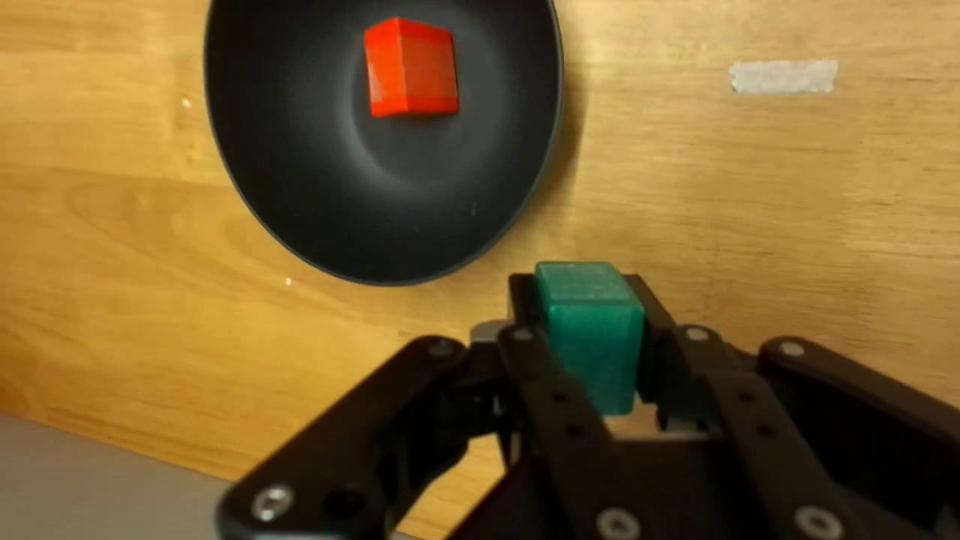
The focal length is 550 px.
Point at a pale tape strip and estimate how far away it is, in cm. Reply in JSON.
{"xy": [783, 76], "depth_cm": 23.8}
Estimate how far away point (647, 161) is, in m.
0.264
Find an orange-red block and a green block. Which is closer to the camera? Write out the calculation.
Orange-red block: at (412, 70), depth ≈ 25.4 cm
Green block: at (595, 345), depth ≈ 14.0 cm
Comparison: 14.0 < 25.4
Closer to the camera: green block
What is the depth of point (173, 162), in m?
0.354
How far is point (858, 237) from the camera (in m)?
0.244
